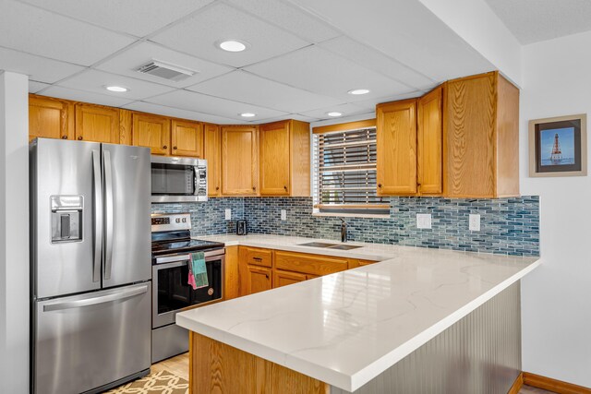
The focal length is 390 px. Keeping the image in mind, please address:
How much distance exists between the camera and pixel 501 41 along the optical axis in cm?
242

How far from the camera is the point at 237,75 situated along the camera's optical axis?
2.52 metres

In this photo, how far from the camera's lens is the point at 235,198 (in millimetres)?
4734

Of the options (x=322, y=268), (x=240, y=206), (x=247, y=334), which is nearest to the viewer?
(x=247, y=334)

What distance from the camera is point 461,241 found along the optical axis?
3.09 meters

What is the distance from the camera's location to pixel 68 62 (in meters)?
2.28

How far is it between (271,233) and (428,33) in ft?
10.3

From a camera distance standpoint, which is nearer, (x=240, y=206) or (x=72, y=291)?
(x=72, y=291)

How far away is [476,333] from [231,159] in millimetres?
2935

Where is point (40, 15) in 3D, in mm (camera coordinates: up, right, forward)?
(790, -1109, 1708)

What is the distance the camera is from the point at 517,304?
2764 mm

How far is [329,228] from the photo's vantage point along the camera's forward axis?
4.06 m

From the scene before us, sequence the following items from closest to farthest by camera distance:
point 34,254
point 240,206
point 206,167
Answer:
point 34,254 → point 206,167 → point 240,206

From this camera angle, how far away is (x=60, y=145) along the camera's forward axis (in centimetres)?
251

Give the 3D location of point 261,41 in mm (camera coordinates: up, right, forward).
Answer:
(782, -169, 1971)

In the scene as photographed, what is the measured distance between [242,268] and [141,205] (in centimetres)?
134

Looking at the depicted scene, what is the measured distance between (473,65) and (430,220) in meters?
1.37

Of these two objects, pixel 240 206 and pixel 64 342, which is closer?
pixel 64 342

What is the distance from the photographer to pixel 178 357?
3.30m

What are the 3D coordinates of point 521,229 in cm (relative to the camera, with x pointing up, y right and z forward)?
(-23, 159, 278)

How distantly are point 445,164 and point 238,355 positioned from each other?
2042 millimetres

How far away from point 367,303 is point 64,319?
6.63ft
